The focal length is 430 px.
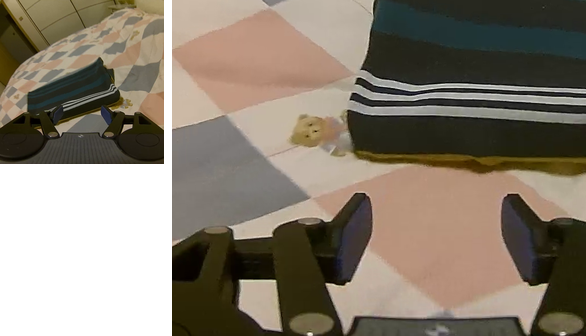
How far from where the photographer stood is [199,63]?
0.431m

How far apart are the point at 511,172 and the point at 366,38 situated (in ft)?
0.633

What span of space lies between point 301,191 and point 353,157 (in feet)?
0.173

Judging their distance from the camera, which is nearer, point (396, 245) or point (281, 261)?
point (281, 261)

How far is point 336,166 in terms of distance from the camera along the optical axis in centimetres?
35.6

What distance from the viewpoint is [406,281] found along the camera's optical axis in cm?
31.0

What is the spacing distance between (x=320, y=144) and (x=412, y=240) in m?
0.116

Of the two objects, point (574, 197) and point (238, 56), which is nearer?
point (574, 197)

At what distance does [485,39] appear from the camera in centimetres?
34.9

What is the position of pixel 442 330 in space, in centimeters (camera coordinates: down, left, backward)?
(2.7, -0.9, -6.5)

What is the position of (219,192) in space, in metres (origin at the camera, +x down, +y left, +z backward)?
(0.026, 0.143, -0.364)

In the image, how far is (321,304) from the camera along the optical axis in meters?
0.075

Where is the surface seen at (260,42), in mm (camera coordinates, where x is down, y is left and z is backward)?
(-128, 128, -427)

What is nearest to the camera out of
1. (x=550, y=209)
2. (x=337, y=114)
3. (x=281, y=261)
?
(x=281, y=261)

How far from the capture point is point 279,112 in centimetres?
39.0

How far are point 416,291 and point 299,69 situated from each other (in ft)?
0.773

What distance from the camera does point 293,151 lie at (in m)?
0.369

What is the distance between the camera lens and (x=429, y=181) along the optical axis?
337mm

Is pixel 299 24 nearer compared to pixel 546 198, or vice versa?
pixel 546 198

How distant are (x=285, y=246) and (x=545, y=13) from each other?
13.63 inches

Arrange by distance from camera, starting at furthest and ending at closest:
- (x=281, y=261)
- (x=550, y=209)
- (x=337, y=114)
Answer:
(x=337, y=114) → (x=550, y=209) → (x=281, y=261)

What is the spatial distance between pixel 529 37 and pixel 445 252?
0.651ft

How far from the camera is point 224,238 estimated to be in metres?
0.098
